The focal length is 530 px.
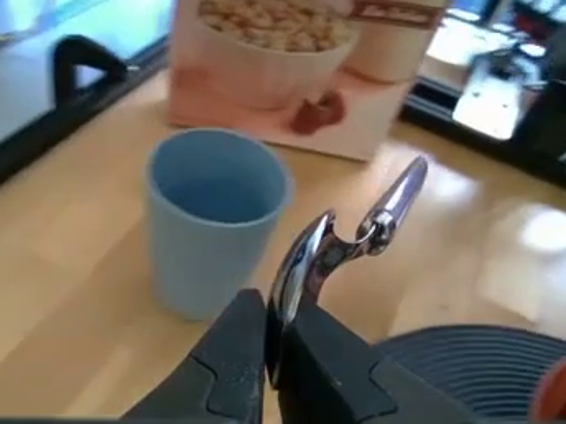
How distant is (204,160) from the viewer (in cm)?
31.2

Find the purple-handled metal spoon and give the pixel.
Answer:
[392,207]

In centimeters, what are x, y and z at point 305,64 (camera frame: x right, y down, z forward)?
(1.7, -11.8, 43.4)

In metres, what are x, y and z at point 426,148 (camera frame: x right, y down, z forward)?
(0.136, -0.061, 0.534)

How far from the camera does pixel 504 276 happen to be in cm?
43.0

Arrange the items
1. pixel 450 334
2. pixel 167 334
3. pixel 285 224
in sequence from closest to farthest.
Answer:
pixel 167 334
pixel 450 334
pixel 285 224

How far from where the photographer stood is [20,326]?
0.296m

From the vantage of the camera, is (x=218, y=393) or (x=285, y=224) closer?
(x=218, y=393)

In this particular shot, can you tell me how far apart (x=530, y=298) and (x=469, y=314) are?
0.198ft

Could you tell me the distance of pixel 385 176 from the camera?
1.596ft

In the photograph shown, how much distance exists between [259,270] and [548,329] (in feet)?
0.692

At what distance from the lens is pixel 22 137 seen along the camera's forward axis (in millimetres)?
385

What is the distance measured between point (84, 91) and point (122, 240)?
165mm

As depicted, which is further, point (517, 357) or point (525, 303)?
point (525, 303)

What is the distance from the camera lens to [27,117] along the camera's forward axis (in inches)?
66.81

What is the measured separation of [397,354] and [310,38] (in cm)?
24.2

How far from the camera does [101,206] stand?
14.83 inches

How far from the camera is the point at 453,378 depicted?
348 mm
